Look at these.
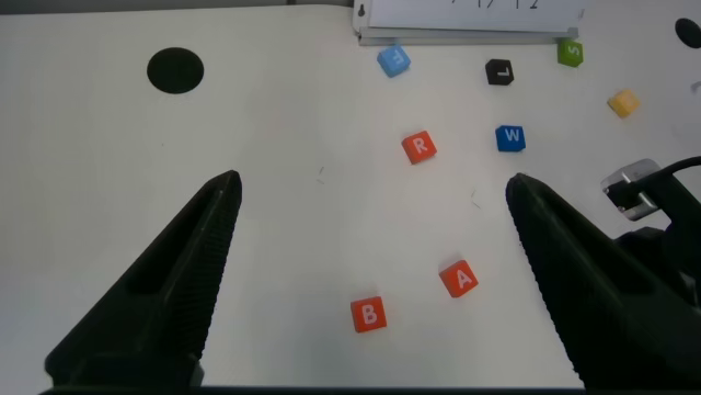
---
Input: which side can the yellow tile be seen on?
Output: right
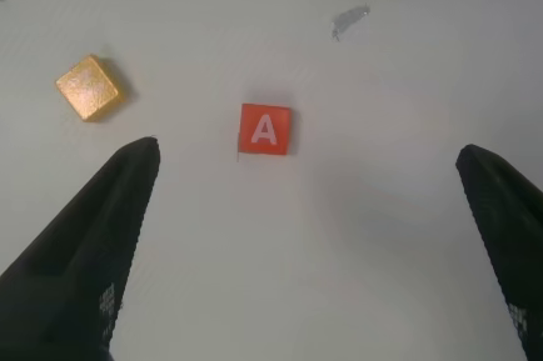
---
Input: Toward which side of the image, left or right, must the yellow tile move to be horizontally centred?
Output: right
